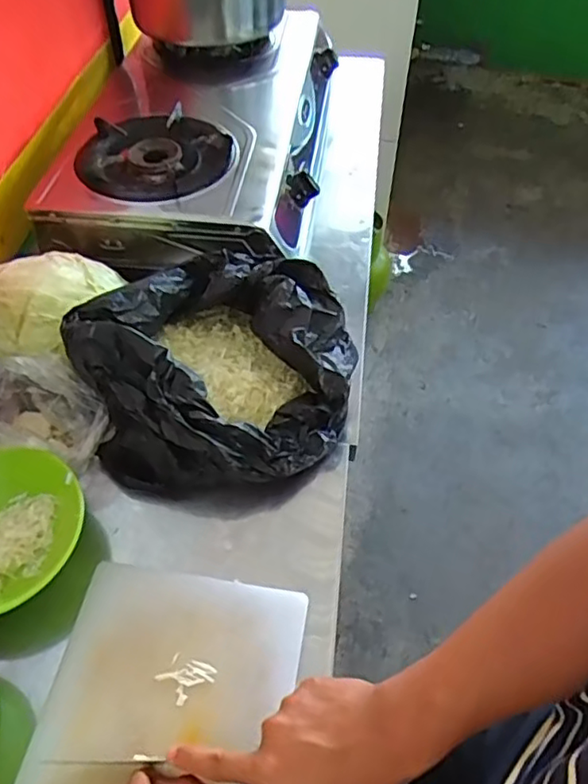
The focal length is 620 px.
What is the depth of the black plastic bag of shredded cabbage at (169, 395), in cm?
68.5
